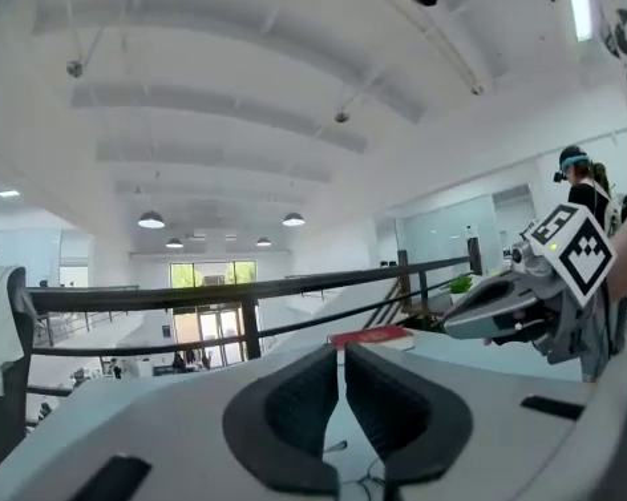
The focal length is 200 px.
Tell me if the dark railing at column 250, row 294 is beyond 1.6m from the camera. No
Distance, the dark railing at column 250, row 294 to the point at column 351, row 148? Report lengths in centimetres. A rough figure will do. 441cm
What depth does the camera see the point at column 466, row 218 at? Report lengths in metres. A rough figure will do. 4.13m
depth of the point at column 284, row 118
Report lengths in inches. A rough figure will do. 137in
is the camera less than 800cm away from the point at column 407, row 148 Yes
